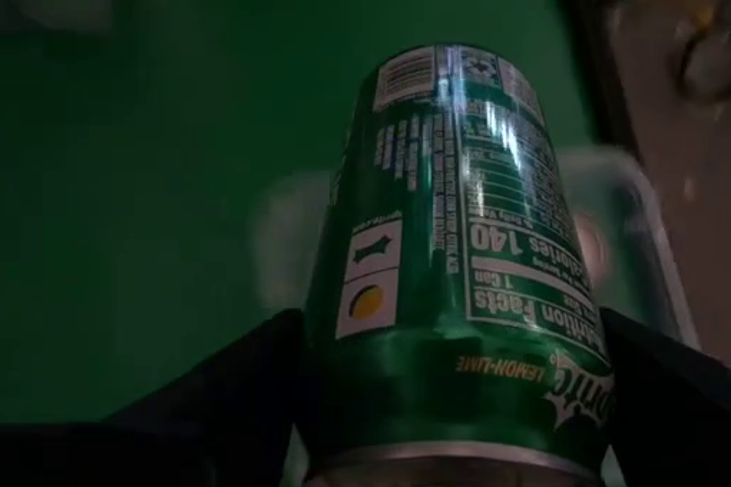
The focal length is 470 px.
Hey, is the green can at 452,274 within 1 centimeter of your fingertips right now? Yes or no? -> No.
